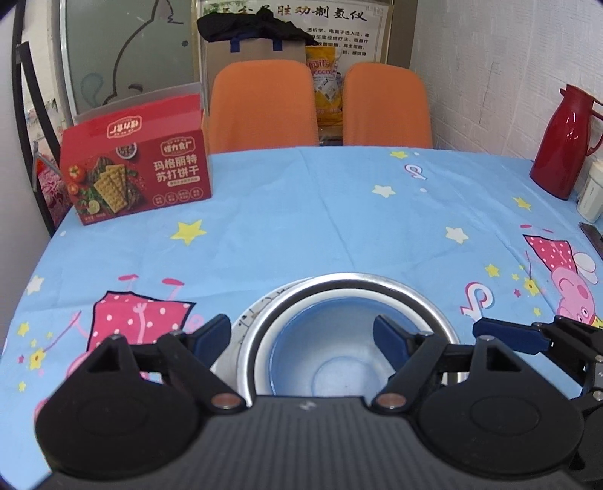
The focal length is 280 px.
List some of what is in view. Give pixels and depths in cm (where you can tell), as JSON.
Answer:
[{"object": "red thermos", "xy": [565, 143]}, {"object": "red cracker box", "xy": [139, 176], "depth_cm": 33.4}, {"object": "white patterned plate", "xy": [245, 320]}, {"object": "blue-rimmed white bowl", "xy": [332, 362]}, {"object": "blue cartoon tablecloth", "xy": [320, 218], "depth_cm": 37.2}, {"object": "white jar", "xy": [592, 196]}]

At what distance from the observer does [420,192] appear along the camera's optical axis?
44.0 cm

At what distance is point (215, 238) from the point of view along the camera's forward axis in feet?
1.098

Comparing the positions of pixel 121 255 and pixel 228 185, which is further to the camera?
pixel 228 185

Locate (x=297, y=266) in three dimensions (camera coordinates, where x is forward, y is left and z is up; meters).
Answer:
(0.307, 0.014, -0.016)

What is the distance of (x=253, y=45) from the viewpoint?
2.995 feet

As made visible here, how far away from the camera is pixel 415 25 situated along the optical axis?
1039 mm

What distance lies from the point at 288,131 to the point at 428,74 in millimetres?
823

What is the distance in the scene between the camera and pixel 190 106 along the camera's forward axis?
0.321 meters

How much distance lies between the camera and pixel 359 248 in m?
0.332

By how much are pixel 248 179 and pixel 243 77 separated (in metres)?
0.587

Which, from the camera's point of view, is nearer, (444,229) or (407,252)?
(407,252)

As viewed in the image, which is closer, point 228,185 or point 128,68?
point 228,185

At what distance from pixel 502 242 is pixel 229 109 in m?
0.863

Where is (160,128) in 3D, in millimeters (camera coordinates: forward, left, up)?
(311, 200, 164)

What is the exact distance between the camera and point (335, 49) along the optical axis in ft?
3.695

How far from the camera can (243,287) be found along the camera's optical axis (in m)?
0.281

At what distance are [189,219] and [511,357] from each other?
0.381m
